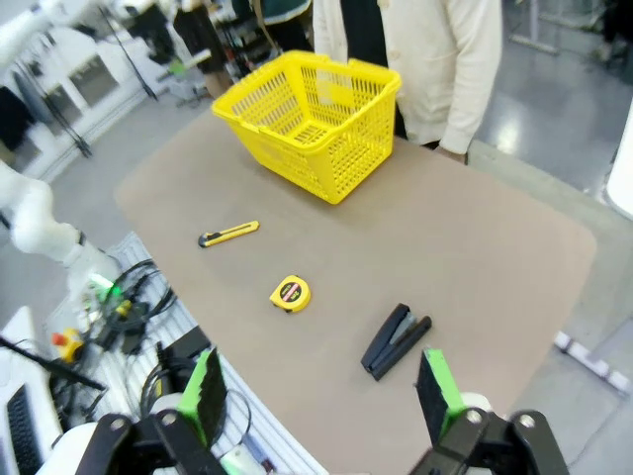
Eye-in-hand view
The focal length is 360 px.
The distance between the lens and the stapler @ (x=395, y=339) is 0.51 m.
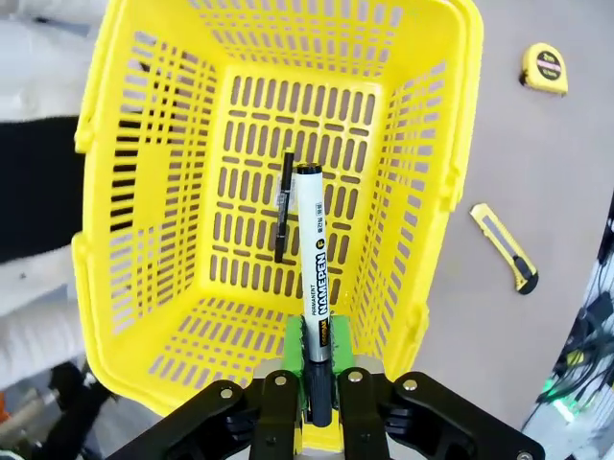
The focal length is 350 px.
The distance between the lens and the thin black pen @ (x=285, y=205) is 0.38 m.
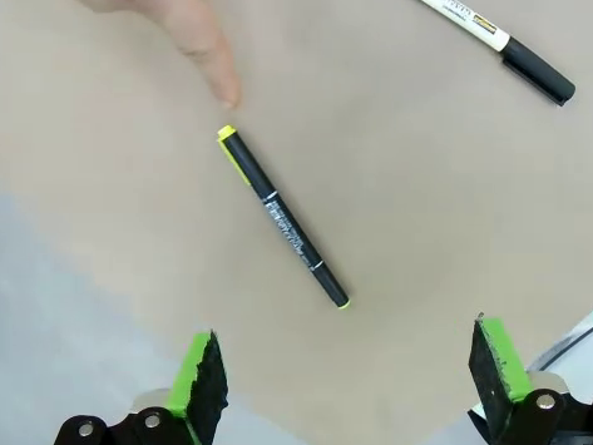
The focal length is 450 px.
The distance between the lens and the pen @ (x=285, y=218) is 0.27 m.
